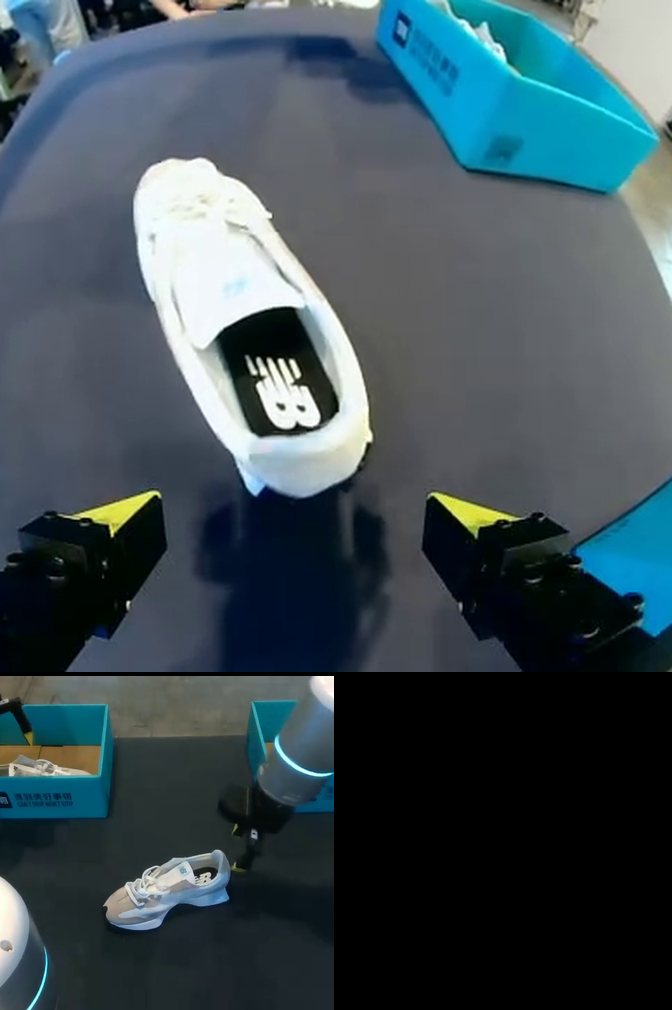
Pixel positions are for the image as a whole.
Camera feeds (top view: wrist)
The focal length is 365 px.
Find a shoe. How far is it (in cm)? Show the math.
Pixel: (239, 312)
Edges: (176, 363), (317, 286)
Size in pixels = √((317 - 176)² + (363 - 286)²) = 161 px
True size ≈ 8.3 cm
Depth = focal length × true size / size in pixels = 365 × 8.3 / 161 = 18.8 cm
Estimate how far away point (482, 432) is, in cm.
26.1
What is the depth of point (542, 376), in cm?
27.4
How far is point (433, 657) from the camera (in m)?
0.21
